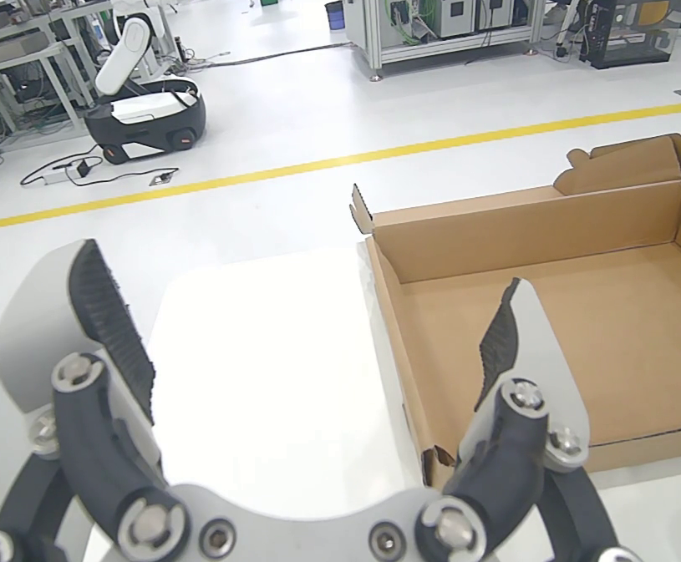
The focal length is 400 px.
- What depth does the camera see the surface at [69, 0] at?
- 2.48m
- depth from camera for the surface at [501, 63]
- 2.73m
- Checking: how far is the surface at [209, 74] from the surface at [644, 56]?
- 3.24m
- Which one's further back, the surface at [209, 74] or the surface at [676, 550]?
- The surface at [209, 74]
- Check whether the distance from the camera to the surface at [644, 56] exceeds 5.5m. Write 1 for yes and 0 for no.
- 0
